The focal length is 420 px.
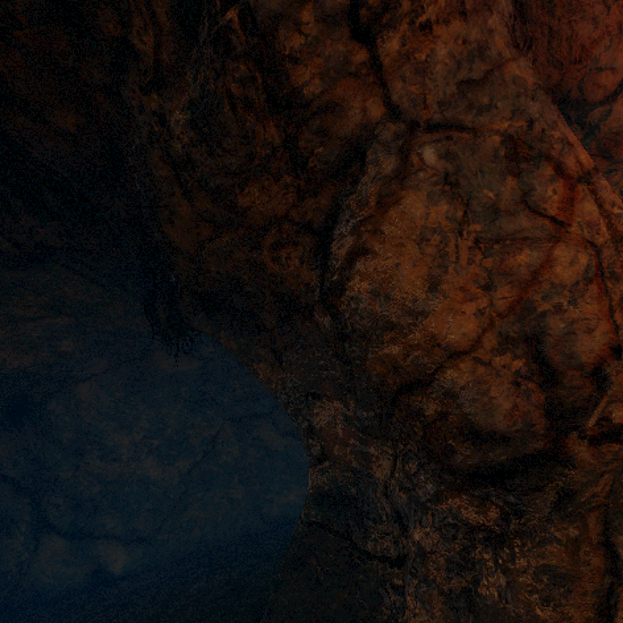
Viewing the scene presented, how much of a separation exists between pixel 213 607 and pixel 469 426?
449 centimetres

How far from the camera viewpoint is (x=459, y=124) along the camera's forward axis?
7.45 ft

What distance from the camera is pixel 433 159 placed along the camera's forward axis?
2.28 m

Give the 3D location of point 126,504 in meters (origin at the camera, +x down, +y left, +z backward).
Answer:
(4.07, 3.88, -8.46)

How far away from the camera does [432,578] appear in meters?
2.49

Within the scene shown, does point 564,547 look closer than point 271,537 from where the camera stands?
Yes

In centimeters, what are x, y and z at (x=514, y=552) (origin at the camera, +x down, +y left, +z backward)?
(123, -103, -206)

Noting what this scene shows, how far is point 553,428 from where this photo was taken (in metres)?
2.11

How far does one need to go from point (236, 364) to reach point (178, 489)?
3054 mm

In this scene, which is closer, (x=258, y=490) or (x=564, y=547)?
(x=564, y=547)

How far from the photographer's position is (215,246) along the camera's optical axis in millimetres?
3244

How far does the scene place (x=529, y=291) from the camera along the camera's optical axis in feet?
7.16

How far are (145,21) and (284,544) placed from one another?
7.05 metres

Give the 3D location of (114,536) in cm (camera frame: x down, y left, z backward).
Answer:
(454, 397, -807)

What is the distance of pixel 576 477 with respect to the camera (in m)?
2.01

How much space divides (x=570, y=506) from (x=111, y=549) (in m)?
8.83

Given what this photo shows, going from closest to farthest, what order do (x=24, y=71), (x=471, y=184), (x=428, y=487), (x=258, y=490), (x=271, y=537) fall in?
(x=471, y=184), (x=428, y=487), (x=24, y=71), (x=271, y=537), (x=258, y=490)

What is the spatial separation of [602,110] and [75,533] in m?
10.4

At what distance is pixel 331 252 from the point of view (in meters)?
2.64

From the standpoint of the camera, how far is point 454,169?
2251 millimetres

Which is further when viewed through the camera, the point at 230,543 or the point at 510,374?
the point at 230,543

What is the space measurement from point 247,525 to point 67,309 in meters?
5.28

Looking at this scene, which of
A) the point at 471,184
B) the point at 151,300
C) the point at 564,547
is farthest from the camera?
the point at 151,300
